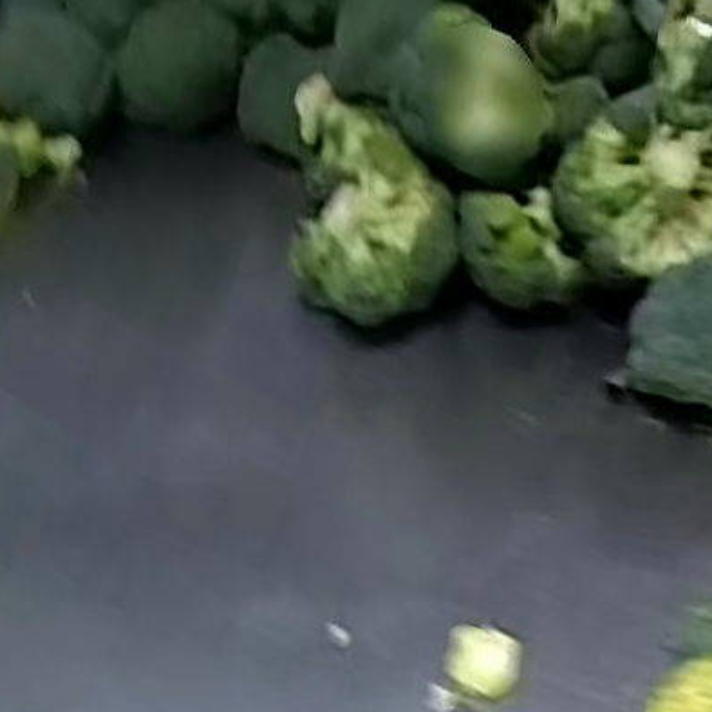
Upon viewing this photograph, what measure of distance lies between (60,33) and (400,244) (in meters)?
0.35

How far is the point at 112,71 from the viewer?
977 millimetres

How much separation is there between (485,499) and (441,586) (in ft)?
0.23

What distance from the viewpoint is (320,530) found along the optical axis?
723mm

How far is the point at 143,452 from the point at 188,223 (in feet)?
0.97

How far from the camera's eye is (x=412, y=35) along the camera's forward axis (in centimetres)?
81.2

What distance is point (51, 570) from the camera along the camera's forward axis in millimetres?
720

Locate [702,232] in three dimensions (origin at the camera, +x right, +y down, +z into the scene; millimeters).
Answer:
(243, -87, 824)

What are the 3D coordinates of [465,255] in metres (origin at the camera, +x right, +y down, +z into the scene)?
(0.077, -0.070, 0.824)

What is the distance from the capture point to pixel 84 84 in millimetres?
971

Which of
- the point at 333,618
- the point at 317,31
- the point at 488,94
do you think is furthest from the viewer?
the point at 317,31

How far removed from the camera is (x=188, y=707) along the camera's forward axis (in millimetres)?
651

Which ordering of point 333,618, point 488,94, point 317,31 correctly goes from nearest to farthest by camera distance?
point 333,618
point 488,94
point 317,31

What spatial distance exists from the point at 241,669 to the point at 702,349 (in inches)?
13.67

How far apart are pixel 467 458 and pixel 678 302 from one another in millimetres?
170

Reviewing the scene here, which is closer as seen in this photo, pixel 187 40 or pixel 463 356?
pixel 463 356

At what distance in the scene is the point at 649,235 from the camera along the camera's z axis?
31.30 inches

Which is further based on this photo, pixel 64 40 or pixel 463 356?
pixel 64 40

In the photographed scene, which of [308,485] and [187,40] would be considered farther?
[187,40]

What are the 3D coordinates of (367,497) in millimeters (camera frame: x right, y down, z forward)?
(7, 89, 735)

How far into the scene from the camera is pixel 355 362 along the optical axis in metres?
0.83

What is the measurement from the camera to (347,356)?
844 mm

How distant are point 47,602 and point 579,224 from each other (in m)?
0.42
